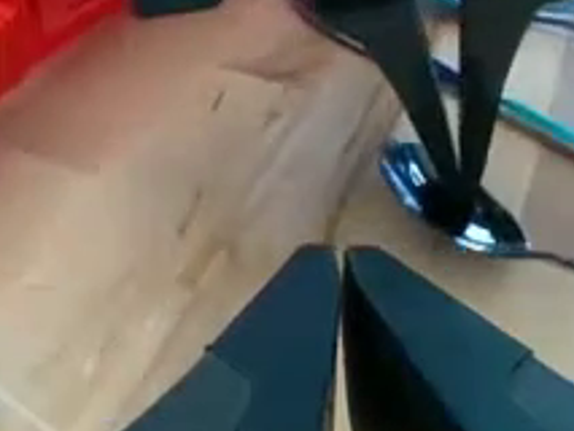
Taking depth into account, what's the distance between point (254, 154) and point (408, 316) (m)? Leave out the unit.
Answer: 0.223
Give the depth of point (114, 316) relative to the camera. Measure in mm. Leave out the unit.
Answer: 242
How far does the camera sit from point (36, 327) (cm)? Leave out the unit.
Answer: 23.7
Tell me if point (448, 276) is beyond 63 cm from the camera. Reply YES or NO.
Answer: NO
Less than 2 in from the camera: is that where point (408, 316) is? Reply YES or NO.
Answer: NO
